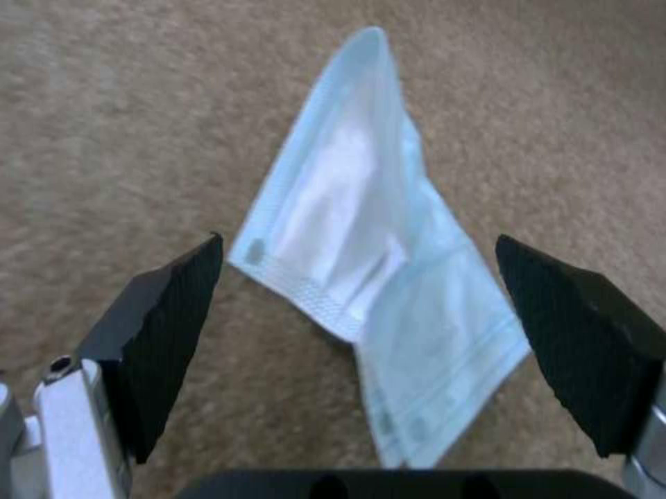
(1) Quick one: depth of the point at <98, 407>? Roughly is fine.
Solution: Depth: 0.06 metres.
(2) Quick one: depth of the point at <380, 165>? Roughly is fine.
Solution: Depth: 0.14 metres.
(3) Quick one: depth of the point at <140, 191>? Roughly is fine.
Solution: Depth: 0.13 metres.
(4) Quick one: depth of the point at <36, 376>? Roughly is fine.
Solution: Depth: 0.10 metres.
